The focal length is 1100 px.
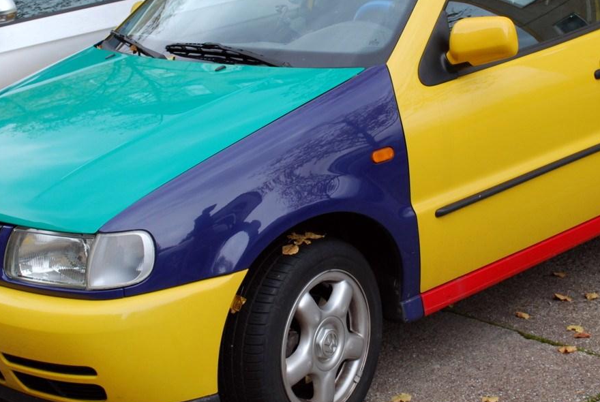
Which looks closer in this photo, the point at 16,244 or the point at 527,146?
the point at 16,244

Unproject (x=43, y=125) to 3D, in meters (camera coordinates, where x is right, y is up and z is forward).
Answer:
(-0.90, 0.27, 3.90)

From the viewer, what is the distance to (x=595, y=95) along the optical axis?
4.41 m

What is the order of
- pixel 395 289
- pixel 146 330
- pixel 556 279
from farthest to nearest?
pixel 556 279, pixel 395 289, pixel 146 330

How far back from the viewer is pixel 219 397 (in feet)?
11.4

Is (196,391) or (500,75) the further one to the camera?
(500,75)

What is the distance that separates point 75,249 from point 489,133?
1.59 metres

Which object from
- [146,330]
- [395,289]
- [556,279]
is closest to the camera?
[146,330]

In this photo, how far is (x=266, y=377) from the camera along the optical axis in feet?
11.3

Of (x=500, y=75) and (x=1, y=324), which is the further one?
(x=500, y=75)

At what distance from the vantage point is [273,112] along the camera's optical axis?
3.62 meters

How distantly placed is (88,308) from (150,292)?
18 cm

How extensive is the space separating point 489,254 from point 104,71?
1657 millimetres

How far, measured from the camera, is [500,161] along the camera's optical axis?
4.09 metres

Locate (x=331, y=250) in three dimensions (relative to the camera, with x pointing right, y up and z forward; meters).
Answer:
(0.10, -0.16, 3.60)

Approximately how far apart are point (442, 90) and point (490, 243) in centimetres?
63

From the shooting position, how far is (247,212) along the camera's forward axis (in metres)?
3.37

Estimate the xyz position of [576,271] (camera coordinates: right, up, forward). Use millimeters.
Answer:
(1293, -330, 5145)

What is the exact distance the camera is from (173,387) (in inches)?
131

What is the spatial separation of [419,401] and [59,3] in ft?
10.3

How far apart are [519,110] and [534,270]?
50.4 inches

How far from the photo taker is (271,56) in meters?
4.09

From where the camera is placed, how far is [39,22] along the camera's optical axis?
229 inches
